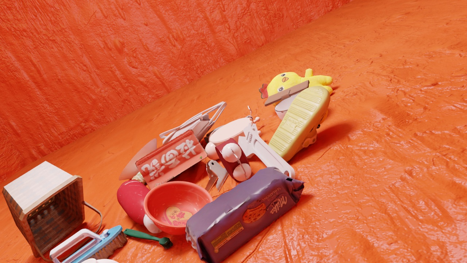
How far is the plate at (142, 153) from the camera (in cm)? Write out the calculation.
Edges: (155, 138), (123, 180)
Physical size ≈ 16.9 cm
Size in the image = √((155 − 123)² + (180 − 138)²) = 53 px
Focal length ≈ 330 px
Distance = focal length × physical size / size in the image = 330 × 16.9 / 53 = 105.2 cm
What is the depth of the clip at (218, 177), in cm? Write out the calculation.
Edges: (217, 162), (217, 191)
Physical size ≈ 6.5 cm
Size in the image = 191 − 162 = 29 px
Distance = focal length × physical size / size in the image = 330 × 6.5 / 29 = 74.0 cm
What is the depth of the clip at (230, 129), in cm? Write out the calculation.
Edges: (208, 141), (252, 121)
Physical size ≈ 15.3 cm
Size in the image = √((252 − 208)² + (141 − 121)²) = 48 px
Distance = focal length × physical size / size in the image = 330 × 15.3 / 48 = 105.2 cm
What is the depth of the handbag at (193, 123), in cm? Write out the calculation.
Edges: (160, 138), (226, 103)
Physical size ≈ 23.1 cm
Size in the image = √((226 − 160)² + (138 − 103)²) = 75 px
Distance = focal length × physical size / size in the image = 330 × 23.1 / 75 = 101.6 cm
